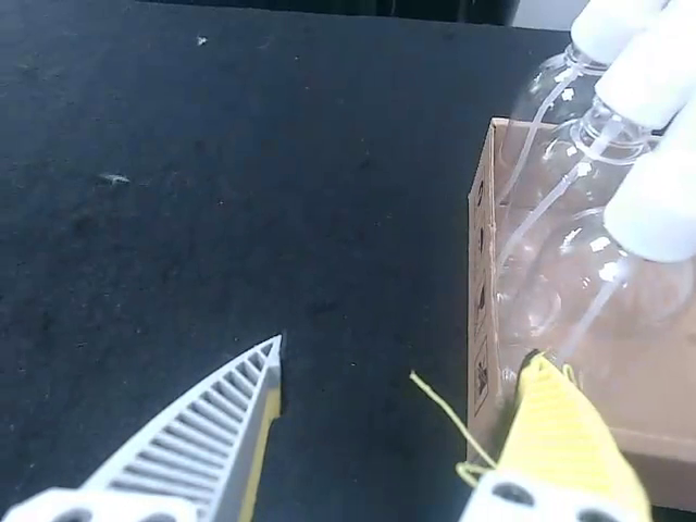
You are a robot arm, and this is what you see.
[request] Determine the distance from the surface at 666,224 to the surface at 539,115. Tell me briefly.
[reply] I'd say 0.096 meters.
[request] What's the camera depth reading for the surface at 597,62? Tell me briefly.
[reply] That's 0.173 meters.
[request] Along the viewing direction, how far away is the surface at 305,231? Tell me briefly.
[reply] 0.254 meters or so.
